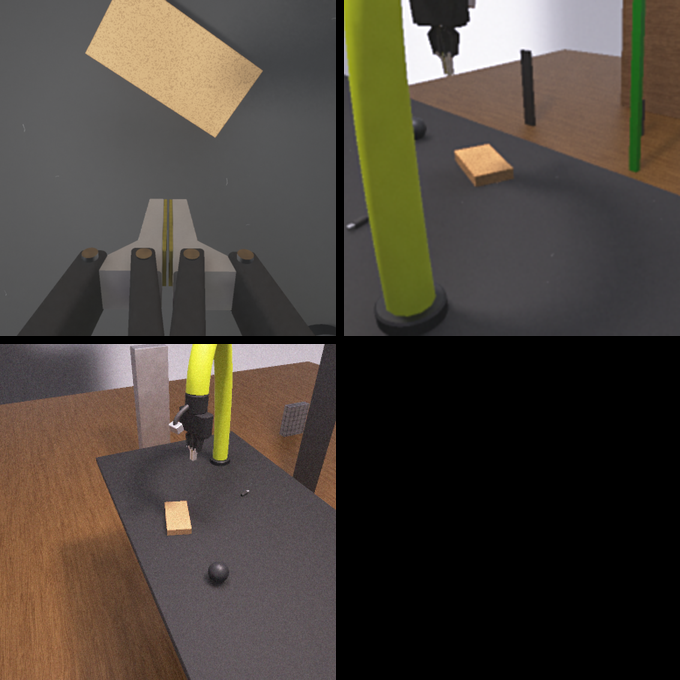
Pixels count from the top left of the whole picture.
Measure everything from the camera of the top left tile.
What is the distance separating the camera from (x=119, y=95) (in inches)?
12.36

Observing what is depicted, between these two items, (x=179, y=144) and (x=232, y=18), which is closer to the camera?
(x=232, y=18)

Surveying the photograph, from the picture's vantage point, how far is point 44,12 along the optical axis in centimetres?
28.9

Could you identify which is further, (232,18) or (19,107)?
(19,107)

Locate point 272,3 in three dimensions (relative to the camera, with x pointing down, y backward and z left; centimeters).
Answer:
(-16.0, -28.3, -10.2)

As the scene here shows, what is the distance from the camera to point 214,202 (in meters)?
0.355

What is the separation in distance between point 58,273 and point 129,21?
1.056 feet

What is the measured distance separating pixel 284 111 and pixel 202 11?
13.4cm

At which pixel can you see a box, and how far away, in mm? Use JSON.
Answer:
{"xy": [173, 60], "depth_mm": 279}

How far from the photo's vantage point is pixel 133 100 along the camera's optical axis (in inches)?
12.43

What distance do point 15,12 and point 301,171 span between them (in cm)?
34.8

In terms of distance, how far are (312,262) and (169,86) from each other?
0.292 m

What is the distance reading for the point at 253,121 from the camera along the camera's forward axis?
321mm

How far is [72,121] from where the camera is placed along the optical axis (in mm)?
324

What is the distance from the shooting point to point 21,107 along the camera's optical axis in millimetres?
319

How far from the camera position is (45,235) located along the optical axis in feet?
1.223

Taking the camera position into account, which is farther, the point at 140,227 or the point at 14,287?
the point at 14,287

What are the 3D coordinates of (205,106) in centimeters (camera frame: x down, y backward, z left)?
(-6.2, -29.3, -3.8)
